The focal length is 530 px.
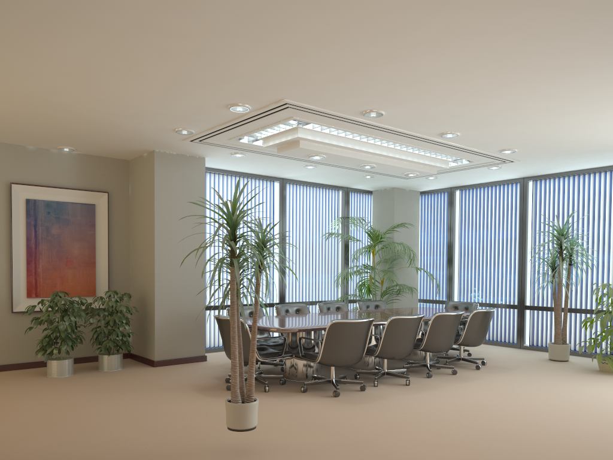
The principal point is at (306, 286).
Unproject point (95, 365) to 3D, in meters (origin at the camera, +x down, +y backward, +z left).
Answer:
(1.13, -7.53, 3.01)

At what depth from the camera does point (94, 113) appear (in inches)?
222

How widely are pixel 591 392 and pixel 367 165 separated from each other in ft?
13.1

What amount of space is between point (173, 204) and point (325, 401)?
373 centimetres

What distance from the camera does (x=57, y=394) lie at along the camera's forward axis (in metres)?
5.81

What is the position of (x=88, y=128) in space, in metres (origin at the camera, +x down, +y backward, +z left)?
(-1.86, -6.25, 2.57)

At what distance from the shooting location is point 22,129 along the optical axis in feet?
20.7

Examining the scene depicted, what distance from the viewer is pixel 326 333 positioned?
18.7ft

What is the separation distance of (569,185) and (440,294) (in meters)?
3.23

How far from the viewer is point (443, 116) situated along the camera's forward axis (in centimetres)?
565

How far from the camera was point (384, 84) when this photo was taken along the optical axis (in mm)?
4681

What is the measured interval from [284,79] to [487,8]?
183cm

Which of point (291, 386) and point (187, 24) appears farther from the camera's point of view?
point (291, 386)

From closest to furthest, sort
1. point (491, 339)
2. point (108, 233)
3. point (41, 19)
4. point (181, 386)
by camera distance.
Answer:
point (41, 19), point (181, 386), point (108, 233), point (491, 339)

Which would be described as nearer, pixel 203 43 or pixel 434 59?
pixel 203 43

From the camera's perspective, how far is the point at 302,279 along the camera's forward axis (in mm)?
10140

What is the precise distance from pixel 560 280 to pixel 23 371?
25.7 ft

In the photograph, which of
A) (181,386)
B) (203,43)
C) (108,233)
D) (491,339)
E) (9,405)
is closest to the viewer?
(203,43)

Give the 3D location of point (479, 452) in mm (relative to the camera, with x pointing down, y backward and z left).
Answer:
(1277, -4055, -1326)

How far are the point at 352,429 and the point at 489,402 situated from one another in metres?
1.80

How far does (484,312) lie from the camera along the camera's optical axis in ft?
24.0

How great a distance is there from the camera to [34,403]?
5.40m

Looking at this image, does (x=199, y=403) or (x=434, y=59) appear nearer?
(x=434, y=59)
